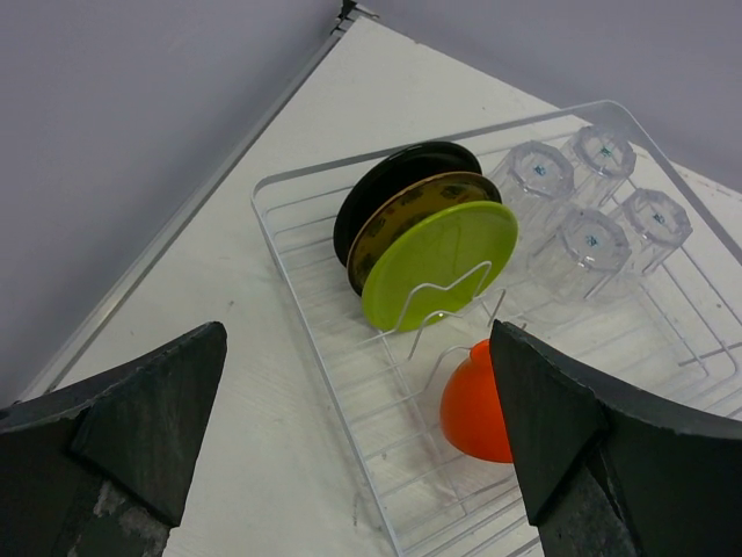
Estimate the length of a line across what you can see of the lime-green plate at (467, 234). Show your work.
True span: about 14.5 cm
Edge pixels: (367, 319), (510, 212)
Span in the image = sqrt((510 - 367)^2 + (319 - 212)^2) = 179 px
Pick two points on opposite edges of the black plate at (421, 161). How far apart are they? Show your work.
True span: about 12.5 cm
Edge pixels: (334, 233), (461, 146)
Span in the image = sqrt((461 - 334)^2 + (233 - 146)^2) = 154 px
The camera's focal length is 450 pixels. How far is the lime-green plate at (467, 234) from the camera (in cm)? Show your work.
Depth = focal length * true span / span in the image = 450 * 14.5 / 179 = 36.5 cm
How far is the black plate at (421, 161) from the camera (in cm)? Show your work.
Depth = focal length * true span / span in the image = 450 * 12.5 / 154 = 36.5 cm
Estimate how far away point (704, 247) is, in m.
0.563
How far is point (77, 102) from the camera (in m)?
0.317
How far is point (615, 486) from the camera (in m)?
0.074
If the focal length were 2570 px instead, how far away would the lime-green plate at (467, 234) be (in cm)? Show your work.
Depth = focal length * true span / span in the image = 2570 * 14.5 / 179 = 208.2 cm
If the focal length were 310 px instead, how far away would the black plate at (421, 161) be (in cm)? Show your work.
Depth = focal length * true span / span in the image = 310 * 12.5 / 154 = 25.2 cm
